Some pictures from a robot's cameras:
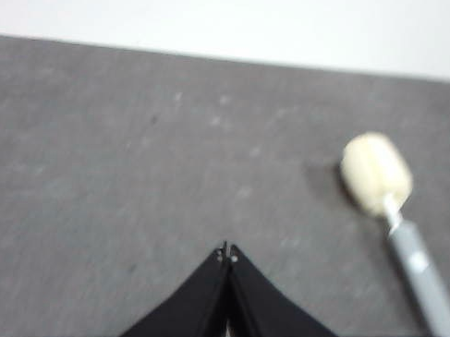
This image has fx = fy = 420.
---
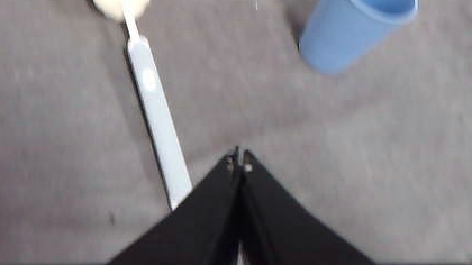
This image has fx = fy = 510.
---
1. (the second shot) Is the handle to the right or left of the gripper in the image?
left
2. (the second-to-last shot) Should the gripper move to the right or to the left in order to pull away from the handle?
left
